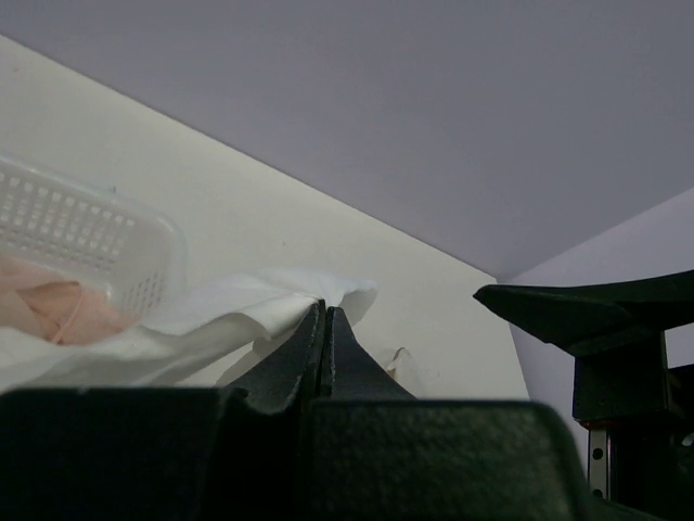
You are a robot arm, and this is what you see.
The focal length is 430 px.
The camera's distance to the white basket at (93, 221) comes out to 396 millimeters.
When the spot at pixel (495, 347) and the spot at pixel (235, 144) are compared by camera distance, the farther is the spot at pixel (495, 347).
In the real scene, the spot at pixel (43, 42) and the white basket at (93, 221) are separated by 294 millimeters, point to point.
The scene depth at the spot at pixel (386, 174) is 740 millimeters.
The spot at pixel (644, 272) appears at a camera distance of 840 millimeters.
